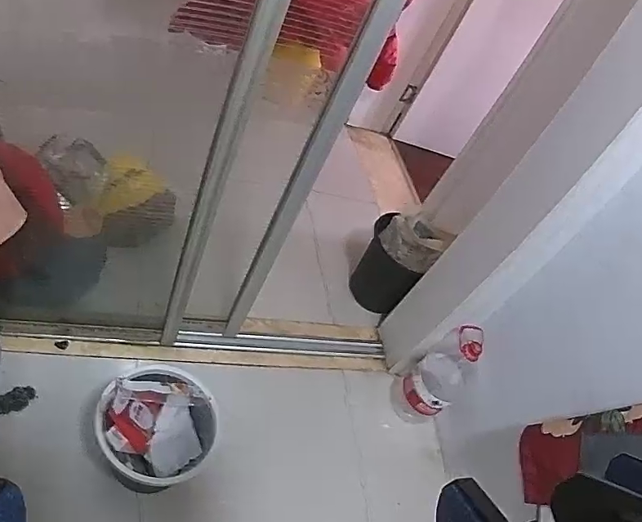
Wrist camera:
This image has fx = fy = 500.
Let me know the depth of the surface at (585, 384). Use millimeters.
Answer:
Maybe 1006 mm.
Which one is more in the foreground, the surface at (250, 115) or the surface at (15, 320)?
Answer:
It's the surface at (250, 115).
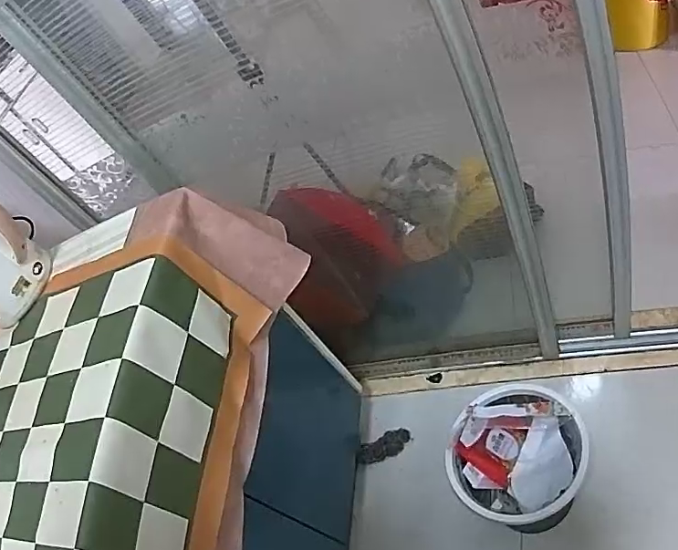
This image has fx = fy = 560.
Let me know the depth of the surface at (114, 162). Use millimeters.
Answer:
Maybe 924 mm.
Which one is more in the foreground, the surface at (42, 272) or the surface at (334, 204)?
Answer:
It's the surface at (42, 272).
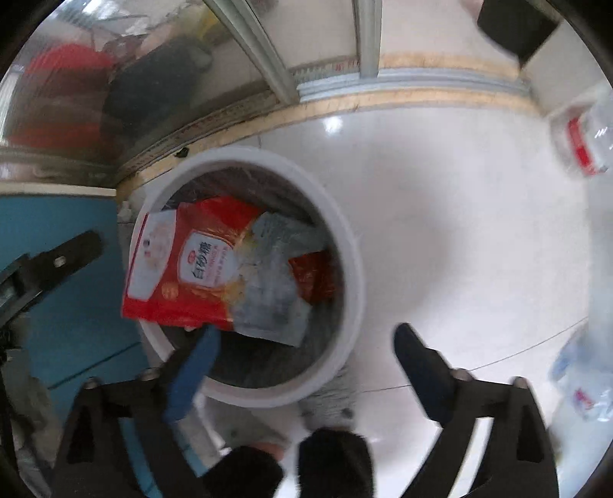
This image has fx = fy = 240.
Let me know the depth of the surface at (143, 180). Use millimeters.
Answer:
Maybe 470 mm.
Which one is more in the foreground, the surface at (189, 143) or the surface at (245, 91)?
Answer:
It's the surface at (245, 91).
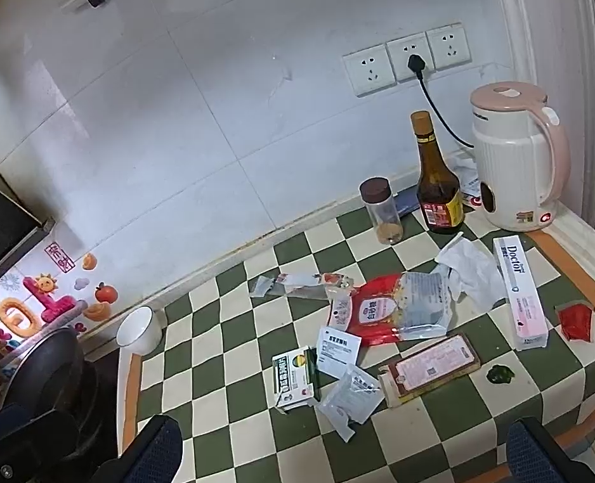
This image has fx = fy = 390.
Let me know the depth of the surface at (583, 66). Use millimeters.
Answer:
Maybe 530 mm.
